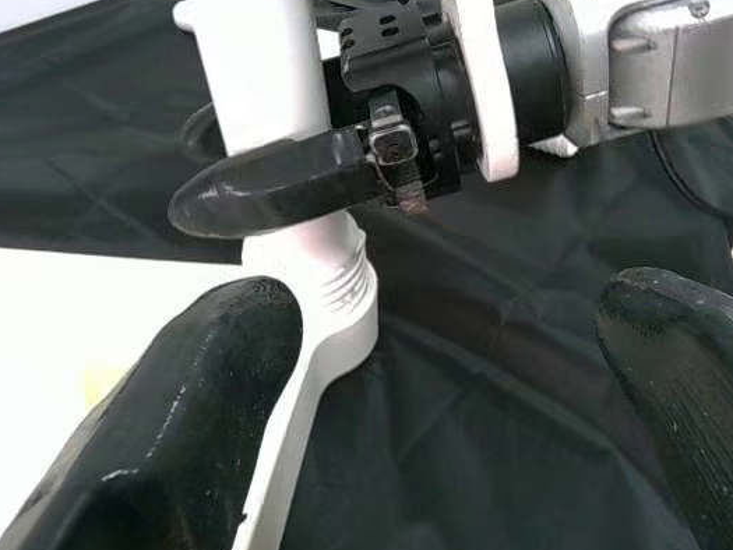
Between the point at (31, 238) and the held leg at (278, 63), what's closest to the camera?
The held leg at (278, 63)
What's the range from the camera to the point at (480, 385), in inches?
10.3in
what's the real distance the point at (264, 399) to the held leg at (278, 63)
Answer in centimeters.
11.5cm
